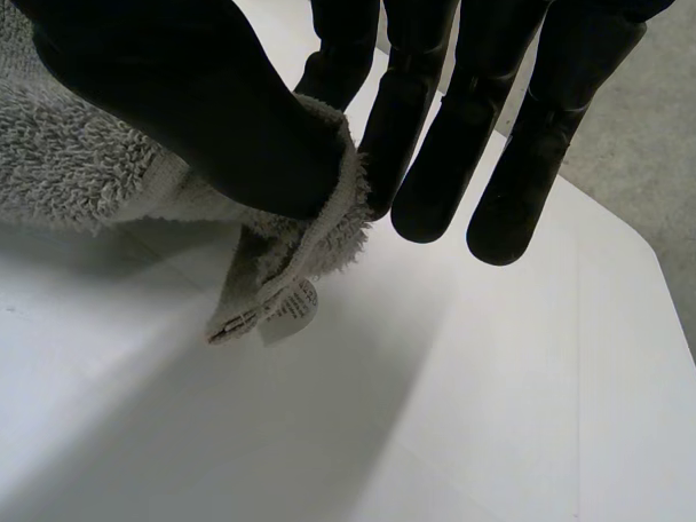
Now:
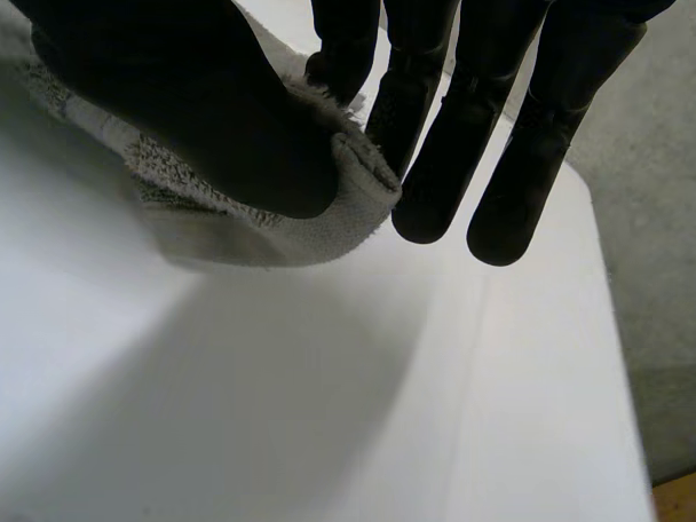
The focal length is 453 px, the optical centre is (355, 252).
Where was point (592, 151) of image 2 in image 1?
[657, 214]
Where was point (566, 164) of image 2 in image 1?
[629, 226]
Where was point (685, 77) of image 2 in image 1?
out of view
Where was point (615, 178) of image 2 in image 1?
[683, 242]
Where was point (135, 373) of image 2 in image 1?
[246, 510]
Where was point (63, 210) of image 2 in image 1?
[164, 309]
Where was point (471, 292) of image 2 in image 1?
[565, 384]
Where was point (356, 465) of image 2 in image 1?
out of view
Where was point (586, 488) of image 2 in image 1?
out of view
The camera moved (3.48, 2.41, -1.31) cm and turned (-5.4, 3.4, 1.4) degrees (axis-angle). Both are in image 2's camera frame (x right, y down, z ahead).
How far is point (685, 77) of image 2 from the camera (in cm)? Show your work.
Same point in image 1: out of view, so can't triangulate
Depth by eye ≈ 55.1 cm
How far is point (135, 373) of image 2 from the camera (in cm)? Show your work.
Same point in image 1: (246, 510)
Lens distortion: small
With the camera's turn undone = (246, 510) rotated by (5.4, -3.4, -1.4) degrees = (229, 462)
Shift in x = 229 - 135 = 94 px
Pixels from centre = 229 - 355 = -126 px
Depth = (focal length · move right - pixels from centre · move ahead) / shift = (453 · 3.48 - (-126) · (-1.31)) / 94 = (1576.44 - 165.06) / 94 = 1411.38 / 94 = 15.0 cm
